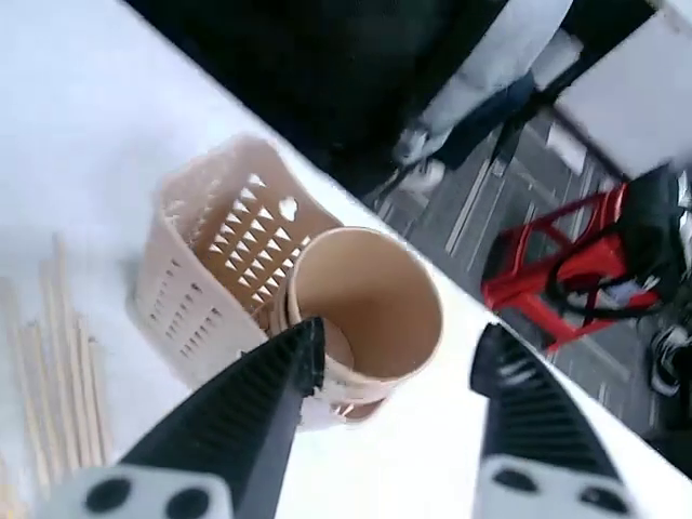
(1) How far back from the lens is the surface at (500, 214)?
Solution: ~1690 mm
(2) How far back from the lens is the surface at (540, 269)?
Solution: ~1344 mm
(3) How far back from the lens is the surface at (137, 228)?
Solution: ~369 mm
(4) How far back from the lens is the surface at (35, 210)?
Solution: ~342 mm
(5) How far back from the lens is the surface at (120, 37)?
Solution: ~424 mm
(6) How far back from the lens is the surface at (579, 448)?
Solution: ~85 mm
